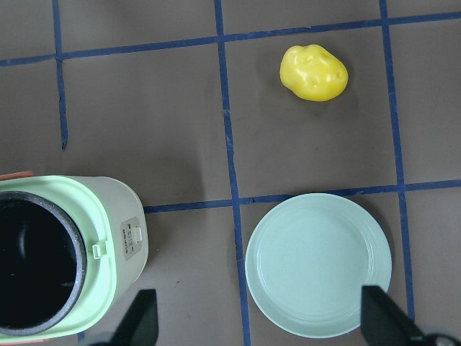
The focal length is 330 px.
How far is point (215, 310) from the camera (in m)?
0.488
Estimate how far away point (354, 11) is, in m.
0.478
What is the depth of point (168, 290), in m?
0.490
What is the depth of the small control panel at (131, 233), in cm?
39.8
